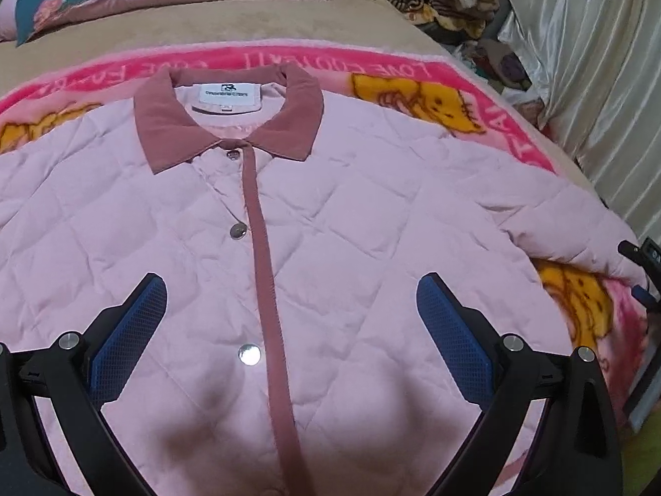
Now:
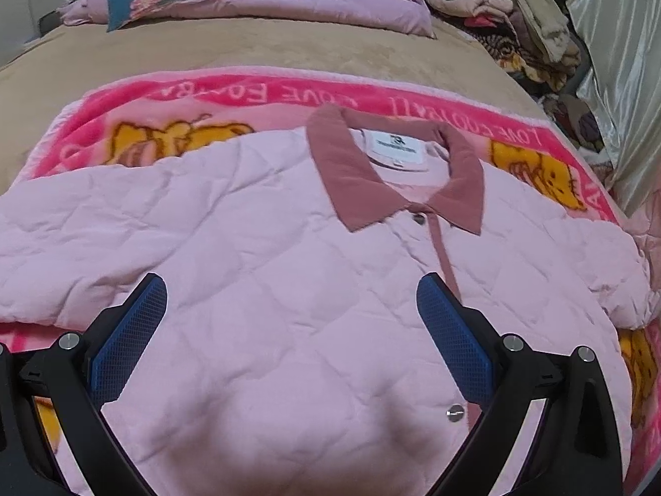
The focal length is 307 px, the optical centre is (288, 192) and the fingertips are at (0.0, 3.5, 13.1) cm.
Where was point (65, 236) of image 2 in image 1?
out of view
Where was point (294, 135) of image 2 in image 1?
[127, 101]
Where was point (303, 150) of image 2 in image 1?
[128, 112]
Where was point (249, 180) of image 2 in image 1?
[79, 145]
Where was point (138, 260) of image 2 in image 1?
out of view
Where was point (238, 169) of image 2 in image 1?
[73, 138]
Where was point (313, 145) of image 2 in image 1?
[137, 105]
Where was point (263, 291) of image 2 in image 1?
[72, 234]
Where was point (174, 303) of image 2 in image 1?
[9, 251]
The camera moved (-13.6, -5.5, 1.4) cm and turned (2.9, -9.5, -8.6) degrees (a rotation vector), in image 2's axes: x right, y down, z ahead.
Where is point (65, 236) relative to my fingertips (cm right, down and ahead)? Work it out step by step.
In image 1: out of view, so can't triangulate
Estimated depth ≈ 23.1 cm
Right of the camera ≈ -21.1 cm
Down from the camera ≈ 4.1 cm
Offset = (right, down, depth) − fingertips = (-21.1, 4.1, 23.1) − (0.0, 3.5, 13.1) = (-21.1, 0.6, 10.0) cm
If I closed now, would that point be between the fingertips? no
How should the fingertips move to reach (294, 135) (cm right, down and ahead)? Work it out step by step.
In image 1: (127, 101)
Lens distortion: too large to triangulate
Estimated depth ≈ 36.0 cm
Right of the camera = (x − centre x) × depth ÷ focal length = (294 − 288) × 36.0 ÷ 307 = 0.7 cm
Down from the camera = (y − centre y) × depth ÷ focal length = (135 − 192) × 36.0 ÷ 307 = -6.7 cm
Offset = (right, down, depth) − fingertips = (0.7, -6.7, 36.0) − (0.0, 3.5, 13.1) = (0.7, -10.2, 22.9) cm
If I closed now, would that point be between the fingertips? no
